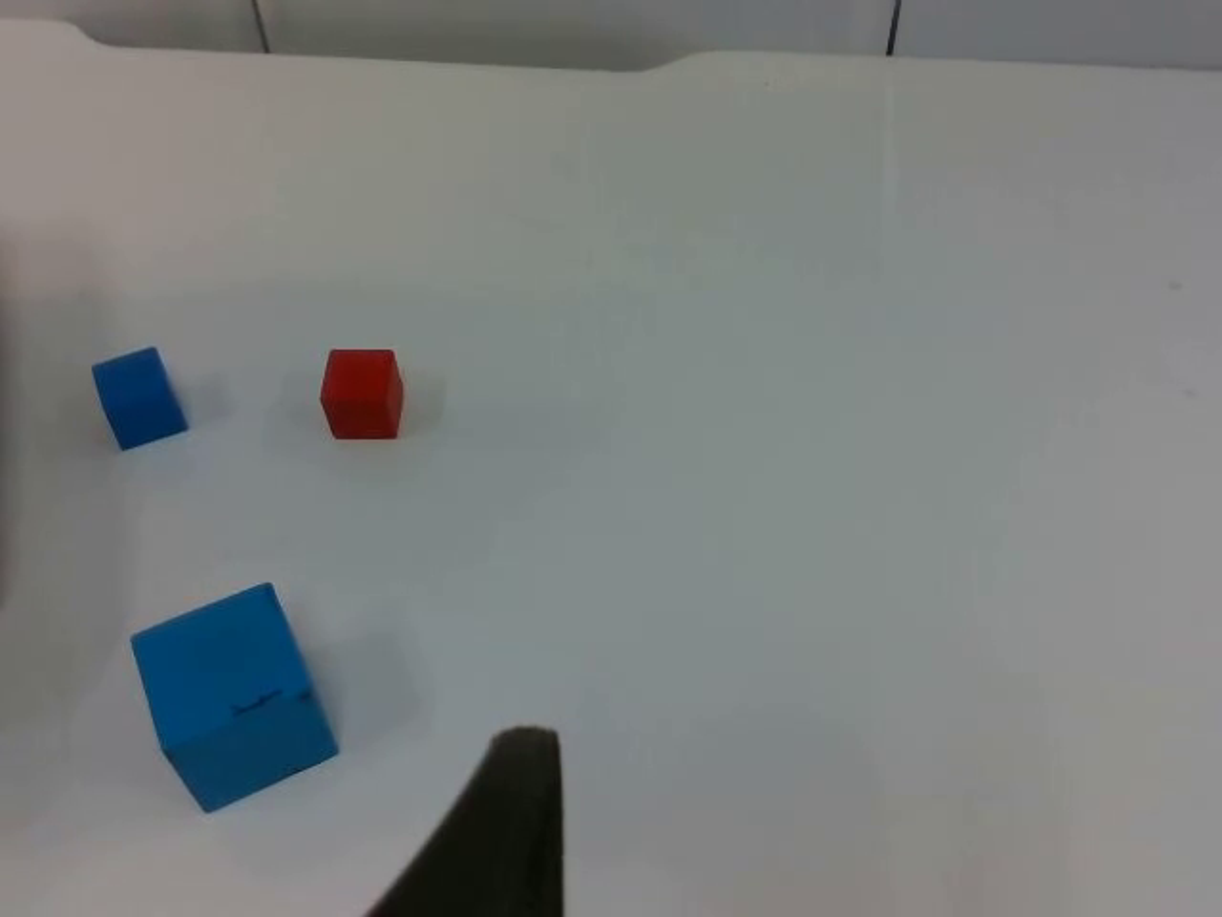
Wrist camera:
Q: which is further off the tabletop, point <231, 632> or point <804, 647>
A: Point <231, 632>
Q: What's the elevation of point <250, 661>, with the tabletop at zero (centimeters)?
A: Roughly 4.7 cm
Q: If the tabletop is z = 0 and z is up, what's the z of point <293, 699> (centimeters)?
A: Roughly 4.3 cm
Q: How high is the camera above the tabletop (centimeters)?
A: Roughly 38.0 cm
